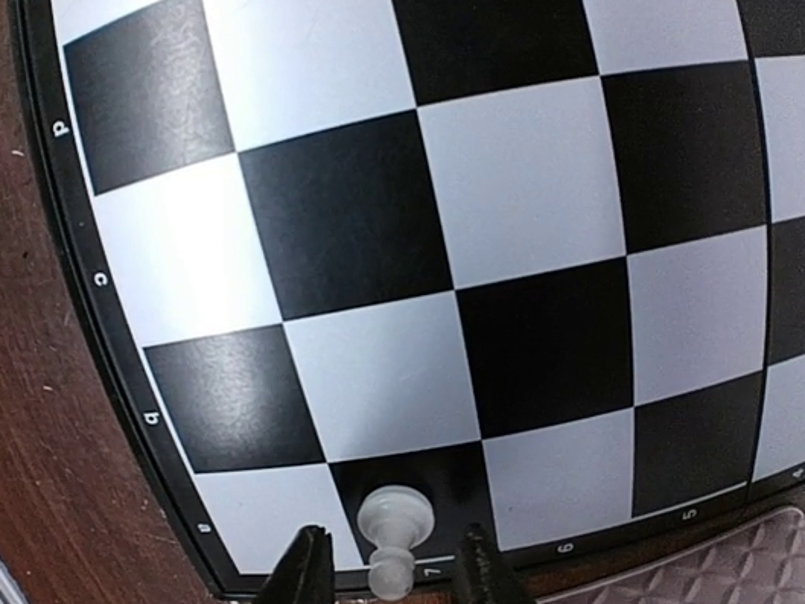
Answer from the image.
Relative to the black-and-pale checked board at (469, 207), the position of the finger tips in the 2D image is lower.
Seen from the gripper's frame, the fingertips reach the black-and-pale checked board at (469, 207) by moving 1.2 centimetres to the right, 6.3 centimetres up and 1.9 centimetres forward.
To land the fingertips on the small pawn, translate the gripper 0.1 centimetres to the right, 0.4 centimetres up and 0.4 centimetres forward.
